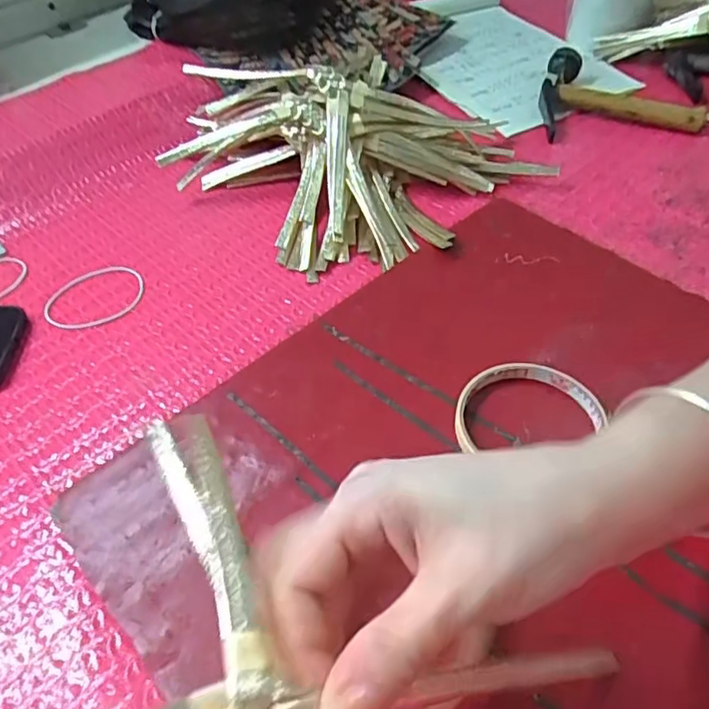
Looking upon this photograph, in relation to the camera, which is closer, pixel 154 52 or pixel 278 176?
pixel 278 176

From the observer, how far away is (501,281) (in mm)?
427

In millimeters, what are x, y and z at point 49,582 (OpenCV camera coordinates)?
(-159, 119, 314)

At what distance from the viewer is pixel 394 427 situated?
34.8 cm

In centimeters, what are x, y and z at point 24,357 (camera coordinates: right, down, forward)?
(-23.1, 0.2, 42.2)

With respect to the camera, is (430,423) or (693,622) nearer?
(693,622)

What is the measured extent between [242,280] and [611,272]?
0.896 feet

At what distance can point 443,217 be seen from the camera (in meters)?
0.52

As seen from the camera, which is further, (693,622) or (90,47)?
(90,47)

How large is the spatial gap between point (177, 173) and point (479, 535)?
49.4cm

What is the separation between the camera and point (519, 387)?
36.4 cm

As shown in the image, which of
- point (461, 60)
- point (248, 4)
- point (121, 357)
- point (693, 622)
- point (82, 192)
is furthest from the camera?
point (461, 60)

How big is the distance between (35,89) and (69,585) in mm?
516

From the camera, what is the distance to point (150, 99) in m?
0.60

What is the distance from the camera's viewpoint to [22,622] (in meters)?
0.30

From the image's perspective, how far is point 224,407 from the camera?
0.35 metres

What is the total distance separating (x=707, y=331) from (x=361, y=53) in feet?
1.58

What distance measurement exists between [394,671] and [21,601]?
0.24 meters

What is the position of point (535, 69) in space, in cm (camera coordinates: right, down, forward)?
(19.7, -31.2, 65.8)

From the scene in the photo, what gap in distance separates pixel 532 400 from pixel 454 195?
0.783ft

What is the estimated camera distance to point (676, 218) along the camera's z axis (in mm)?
495

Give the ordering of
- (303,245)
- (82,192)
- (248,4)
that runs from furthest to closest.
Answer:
(248,4) → (82,192) → (303,245)

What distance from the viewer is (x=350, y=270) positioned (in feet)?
1.55
